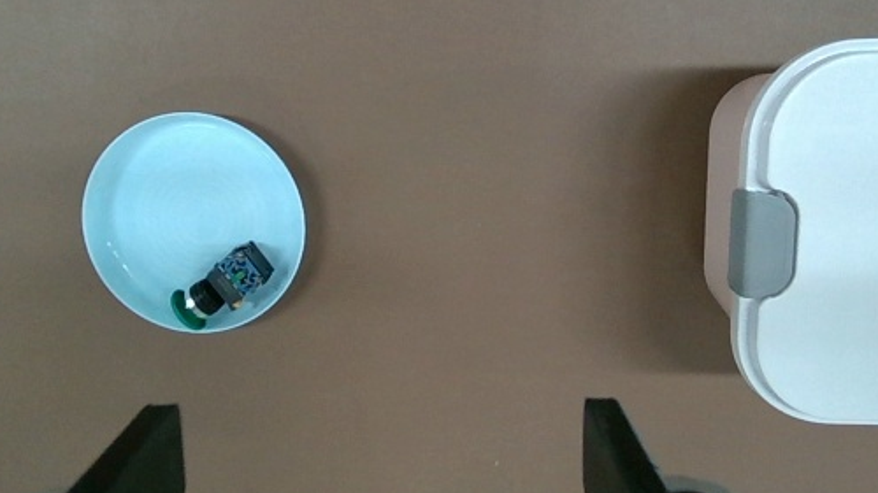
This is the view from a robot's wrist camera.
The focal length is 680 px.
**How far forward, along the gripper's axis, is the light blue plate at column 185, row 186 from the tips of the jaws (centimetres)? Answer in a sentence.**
The forward distance from the fingertips along the gripper's pointing direction to the light blue plate at column 185, row 186 is 40 centimetres.

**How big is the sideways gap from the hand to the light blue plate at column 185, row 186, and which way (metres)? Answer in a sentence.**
Compared with the fingertips, the light blue plate at column 185, row 186 sits off to the side by 0.19 metres to the left.

